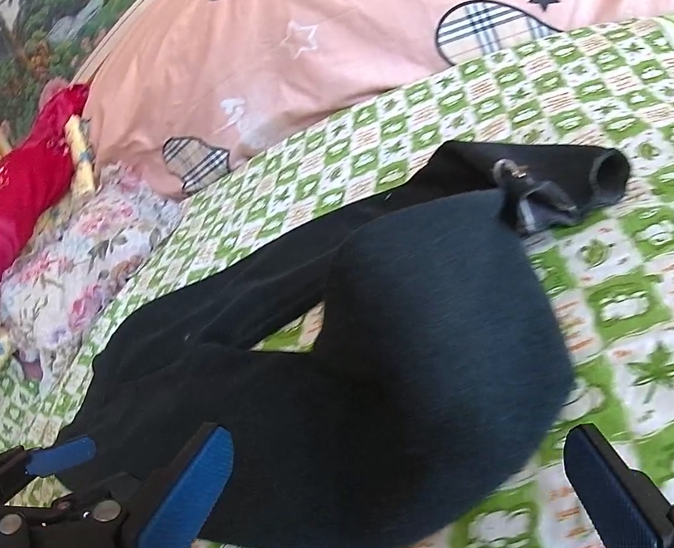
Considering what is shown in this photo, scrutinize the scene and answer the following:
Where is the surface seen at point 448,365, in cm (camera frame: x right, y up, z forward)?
(4.1, -3.4, 14.4)

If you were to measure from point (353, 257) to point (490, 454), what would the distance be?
0.318 feet

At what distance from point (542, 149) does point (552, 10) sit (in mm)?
348

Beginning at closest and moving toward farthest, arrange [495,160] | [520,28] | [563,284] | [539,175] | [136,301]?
[563,284] → [539,175] → [495,160] → [520,28] → [136,301]

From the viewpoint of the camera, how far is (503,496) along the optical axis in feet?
0.435

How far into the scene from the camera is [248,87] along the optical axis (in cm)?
60.2

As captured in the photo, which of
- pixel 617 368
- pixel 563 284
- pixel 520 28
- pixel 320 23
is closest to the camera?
pixel 617 368

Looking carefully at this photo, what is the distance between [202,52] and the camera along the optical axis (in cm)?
58.0

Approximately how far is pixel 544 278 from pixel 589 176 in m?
0.079

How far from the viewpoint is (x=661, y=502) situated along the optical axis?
0.175 ft

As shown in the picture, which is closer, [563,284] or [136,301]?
[563,284]

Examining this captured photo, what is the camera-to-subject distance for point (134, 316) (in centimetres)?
46.0

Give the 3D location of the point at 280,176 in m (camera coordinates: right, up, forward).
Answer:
(-0.083, 0.141, 0.570)

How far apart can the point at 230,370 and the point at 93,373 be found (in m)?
0.296

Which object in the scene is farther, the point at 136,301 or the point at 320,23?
the point at 136,301

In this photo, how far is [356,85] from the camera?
56.1 centimetres

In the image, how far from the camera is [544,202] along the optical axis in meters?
0.226

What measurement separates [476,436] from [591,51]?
474mm

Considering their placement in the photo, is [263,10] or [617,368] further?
[263,10]

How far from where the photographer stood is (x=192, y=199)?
753 millimetres

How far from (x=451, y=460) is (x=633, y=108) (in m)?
0.359

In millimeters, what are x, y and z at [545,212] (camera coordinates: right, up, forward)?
(129, 41, 227)

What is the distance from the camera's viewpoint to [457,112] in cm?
44.7
